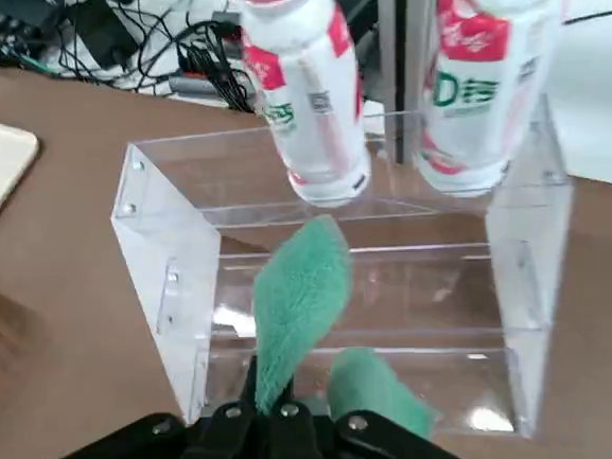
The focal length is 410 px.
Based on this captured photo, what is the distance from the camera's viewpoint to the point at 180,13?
2.552ft

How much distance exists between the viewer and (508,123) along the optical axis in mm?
238

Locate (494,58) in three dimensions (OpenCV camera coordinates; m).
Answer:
(0.089, -0.081, 0.195)

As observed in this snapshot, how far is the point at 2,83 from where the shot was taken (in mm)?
795

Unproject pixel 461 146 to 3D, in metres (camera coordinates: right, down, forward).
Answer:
(0.097, -0.052, 0.258)

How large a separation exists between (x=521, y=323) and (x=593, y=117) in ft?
1.075

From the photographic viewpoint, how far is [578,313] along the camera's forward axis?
0.438m

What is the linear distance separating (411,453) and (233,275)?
18.00 inches

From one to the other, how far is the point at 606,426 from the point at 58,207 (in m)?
0.754

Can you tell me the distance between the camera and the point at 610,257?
454mm

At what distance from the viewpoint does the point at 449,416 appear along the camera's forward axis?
0.420m

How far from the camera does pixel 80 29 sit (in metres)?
0.779

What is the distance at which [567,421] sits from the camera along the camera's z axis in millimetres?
401

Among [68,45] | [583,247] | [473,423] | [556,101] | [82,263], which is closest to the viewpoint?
[473,423]

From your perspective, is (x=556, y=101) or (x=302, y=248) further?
(x=556, y=101)

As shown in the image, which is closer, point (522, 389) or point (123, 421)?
point (522, 389)

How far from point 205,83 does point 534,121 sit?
19.71 inches

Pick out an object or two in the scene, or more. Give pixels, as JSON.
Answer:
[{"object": "clear shelf", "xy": [169, 250]}]
